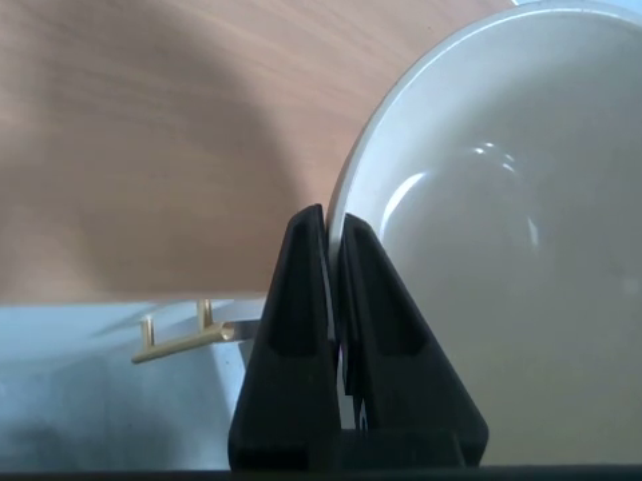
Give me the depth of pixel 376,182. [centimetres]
Approximately 14.2 cm.
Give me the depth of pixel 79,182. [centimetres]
Approximately 13.5 cm.
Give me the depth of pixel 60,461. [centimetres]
Approximately 72.3 cm.
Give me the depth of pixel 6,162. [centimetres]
Approximately 12.0 cm.
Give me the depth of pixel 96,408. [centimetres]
Approximately 77.2 cm.
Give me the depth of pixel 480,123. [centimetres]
Approximately 15.2 cm.
